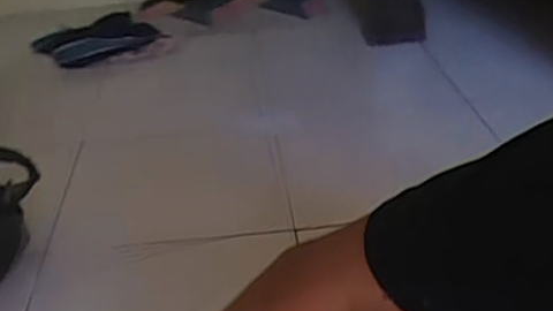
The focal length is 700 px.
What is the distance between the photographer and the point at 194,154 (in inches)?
51.61

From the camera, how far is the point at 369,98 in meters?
1.54

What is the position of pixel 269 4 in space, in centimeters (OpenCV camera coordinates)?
(-2.0, -37.2, 174.6)

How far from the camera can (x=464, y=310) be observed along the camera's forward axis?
0.32 metres

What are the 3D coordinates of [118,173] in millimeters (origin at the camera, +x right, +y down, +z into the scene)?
(-305, 34, 1326)

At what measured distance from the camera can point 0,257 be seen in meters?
0.96

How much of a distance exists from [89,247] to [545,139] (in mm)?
839

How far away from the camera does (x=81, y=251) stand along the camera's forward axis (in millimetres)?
1027

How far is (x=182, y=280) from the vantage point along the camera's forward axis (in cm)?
102.7

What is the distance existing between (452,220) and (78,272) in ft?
2.62

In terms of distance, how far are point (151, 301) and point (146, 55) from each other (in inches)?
30.41

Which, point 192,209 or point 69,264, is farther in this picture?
point 192,209

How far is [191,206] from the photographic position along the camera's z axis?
1.40 m

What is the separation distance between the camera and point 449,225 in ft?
1.06

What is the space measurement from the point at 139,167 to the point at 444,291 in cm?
103.8

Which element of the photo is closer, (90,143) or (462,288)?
(462,288)

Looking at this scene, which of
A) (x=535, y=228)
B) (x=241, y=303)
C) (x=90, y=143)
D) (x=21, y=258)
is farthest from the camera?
(x=90, y=143)

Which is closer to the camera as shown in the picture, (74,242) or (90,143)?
(74,242)

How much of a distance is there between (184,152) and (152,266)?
12.96 inches

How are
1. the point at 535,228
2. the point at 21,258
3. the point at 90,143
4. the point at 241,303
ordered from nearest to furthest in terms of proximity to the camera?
the point at 535,228
the point at 241,303
the point at 21,258
the point at 90,143

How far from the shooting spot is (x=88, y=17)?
1.92m

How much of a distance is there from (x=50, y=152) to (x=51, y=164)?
0.02 metres

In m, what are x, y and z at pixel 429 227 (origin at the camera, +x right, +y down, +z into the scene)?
(0.070, 0.033, 0.326)
